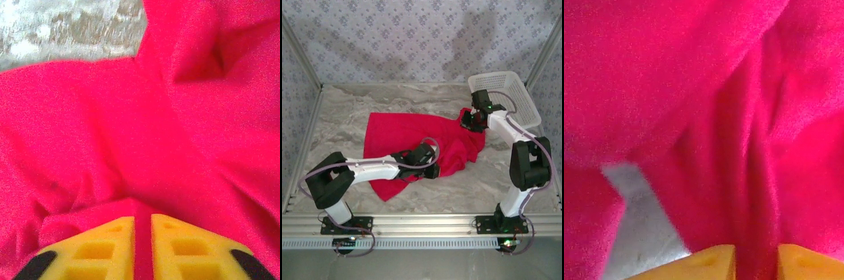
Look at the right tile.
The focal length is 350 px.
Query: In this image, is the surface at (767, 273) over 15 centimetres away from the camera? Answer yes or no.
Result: No.
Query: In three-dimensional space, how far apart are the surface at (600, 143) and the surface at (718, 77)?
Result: ~3.3 centimetres.
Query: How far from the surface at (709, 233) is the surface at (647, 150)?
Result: ~2.9 centimetres.
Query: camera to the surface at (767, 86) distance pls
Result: ~10.3 centimetres.
